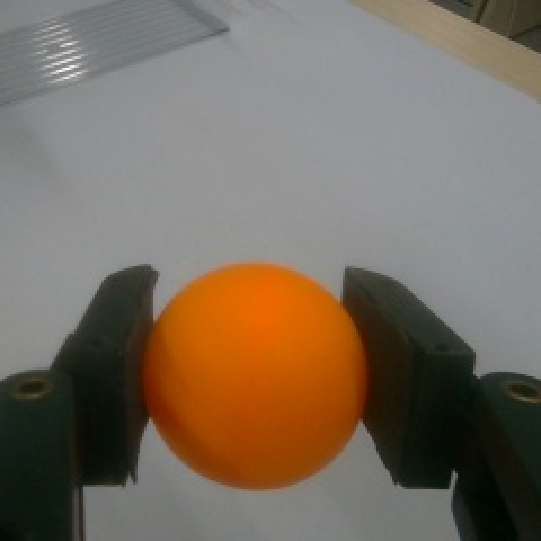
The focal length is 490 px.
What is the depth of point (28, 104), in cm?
31.6
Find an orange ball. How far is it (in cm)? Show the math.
Position in the image: (253, 361)
Opposite edges: (176, 296), (335, 456)
Span in the image = sqrt((335 - 176)^2 + (456 - 296)^2) = 226 px
Real span: about 3.6 cm
Depth = focal length * real span / span in the image = 490 * 3.6 / 226 = 7.8 cm
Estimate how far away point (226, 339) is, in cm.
7.3
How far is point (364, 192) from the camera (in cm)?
26.6
